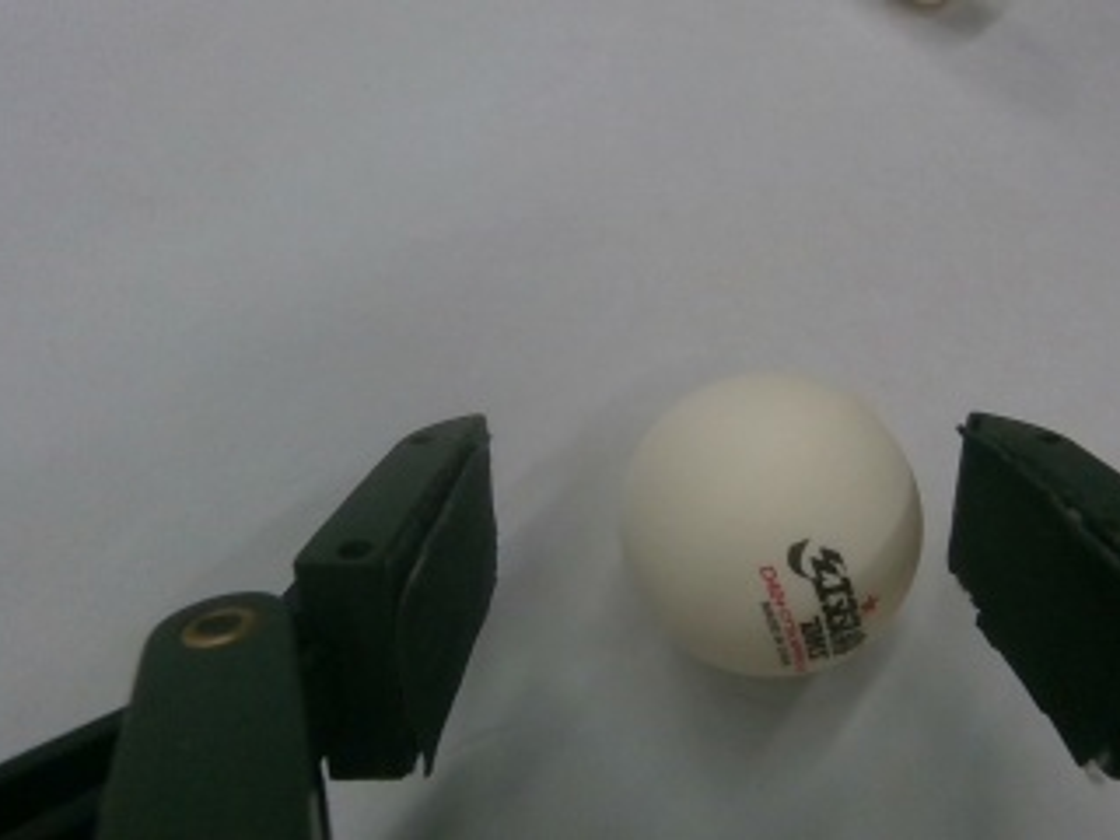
1. How far should the jaws open to grab the white ping-pong ball at (771, 523), in m? Just the number.
0.031
2. Checking: how far is the white ping-pong ball at (771, 523) from my camera right now, in m? Just the number.
0.074
